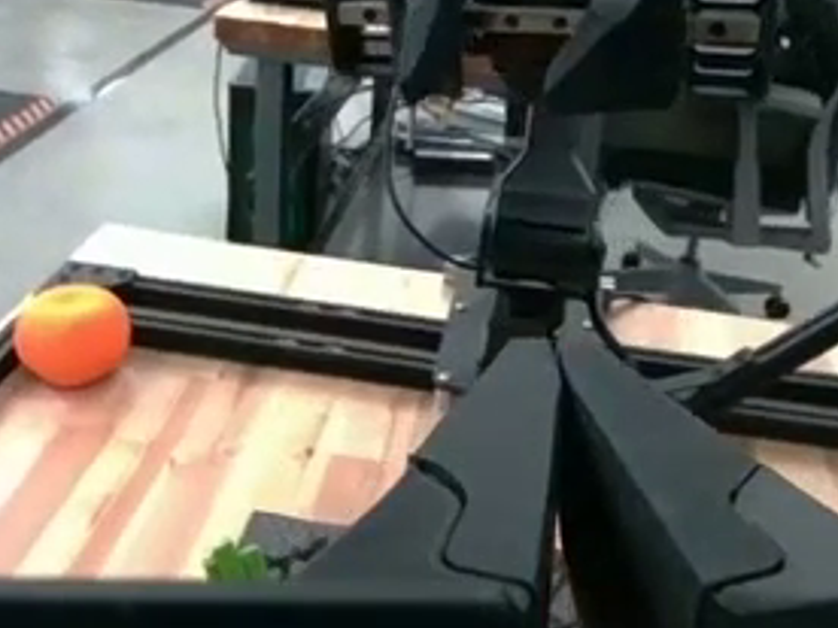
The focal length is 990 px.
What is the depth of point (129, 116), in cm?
345.5
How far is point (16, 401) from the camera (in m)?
0.675
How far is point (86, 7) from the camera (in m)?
4.576
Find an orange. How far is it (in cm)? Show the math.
Position in the image: (71, 320)
Opposite edges: (13, 336), (129, 336)
Apparent size = 129 - 13 = 116 px
Actual size ≈ 7.7 cm
Depth = focal length × actual size / apparent size = 990 × 7.7 / 116 = 65.7 cm
